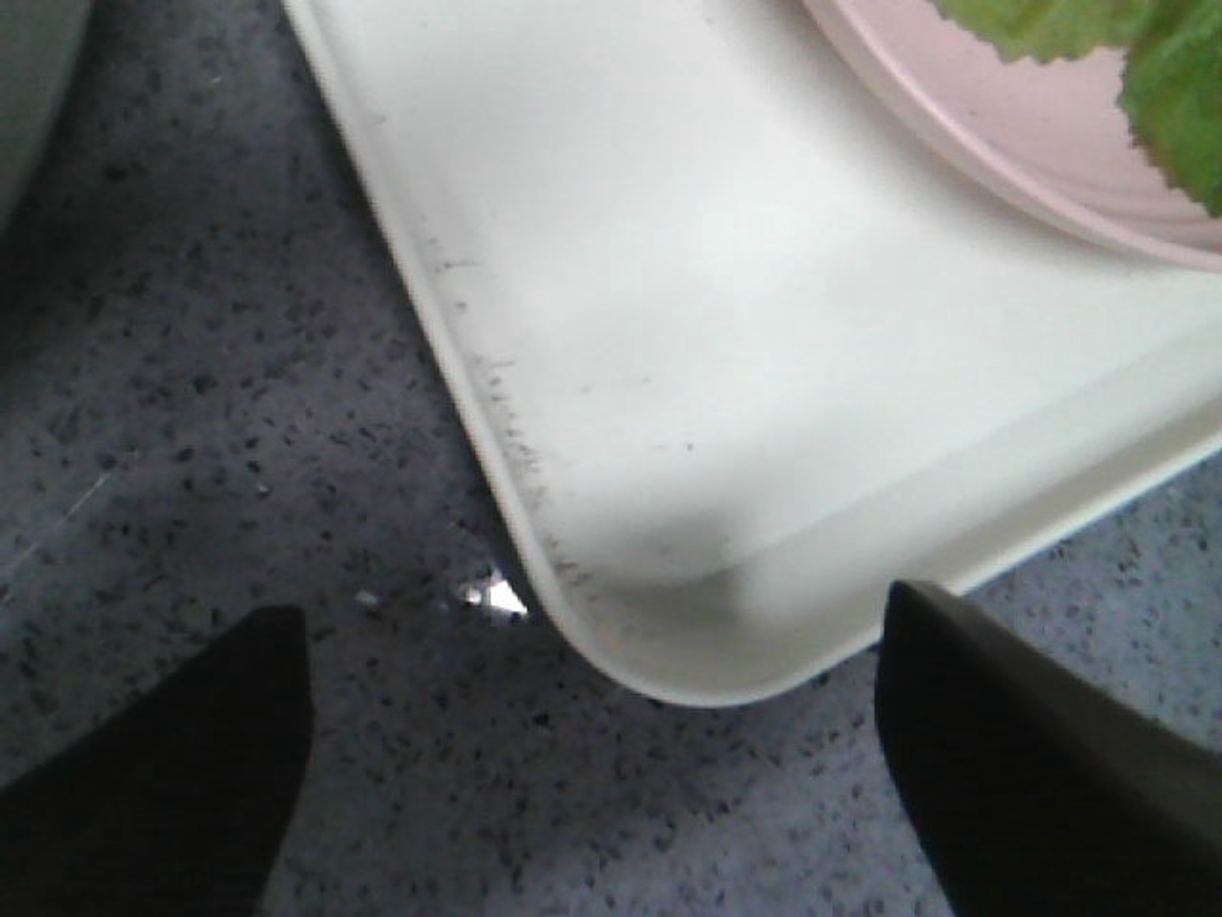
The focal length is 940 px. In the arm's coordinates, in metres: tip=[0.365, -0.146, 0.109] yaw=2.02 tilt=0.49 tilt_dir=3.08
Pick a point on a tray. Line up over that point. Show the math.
Tray: at (770, 373)
Going straight down, the gripper lands at: (533, 613)
Gap right in the image ≈ 0.044 m
Gap up in the image ≈ 0.041 m
Image right, in the arm's axes = (cos(yaw), sin(yaw)) = (cos(2.02), sin(2.02)) = (-0.434, 0.901)
Image up, in the arm's axes = (-sin(yaw), cos(yaw)) = (-0.901, -0.434)
Move = gap right · image right + gap up · image up = 0.044 · (-0.434, 0.901) + 0.041 · (-0.901, -0.434) = (-0.056, 0.022) m
Target = tip + move = (0.365, -0.146) + (-0.056, 0.022) = (0.309, -0.124) m
Length of the move = √((-0.056)² + 0.022²) = 0.060 m
Lined up already (within 0.02 m)? 0.060 ≥ 0.02, so no
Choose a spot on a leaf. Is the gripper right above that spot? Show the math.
Leaf: at (1173, 71)
Going straight down, the gripper lands at: (533, 613)
Gap right in the image ≈ 0.123 m
Gap up in the image ≈ 0.101 m
Image right, in the arm's axes = (cos(yaw), sin(yaw)) = (cos(2.02), sin(2.02)) = (-0.434, 0.901)
Image up, in the arm's axes = (-sin(yaw), cos(yaw)) = (-0.901, -0.434)
Move = gap right · image right + gap up · image up = 0.123 · (-0.434, 0.901) + 0.101 · (-0.901, -0.434) = (-0.144, 0.067) m
Target = tip + move = (0.365, -0.146) + (-0.144, 0.067) = (0.221, -0.079) m
Length of the move = √((-0.144)² + 0.067²) = 0.159 m
Lined up (within 0.02 m)? 0.159 ≥ 0.02, so no
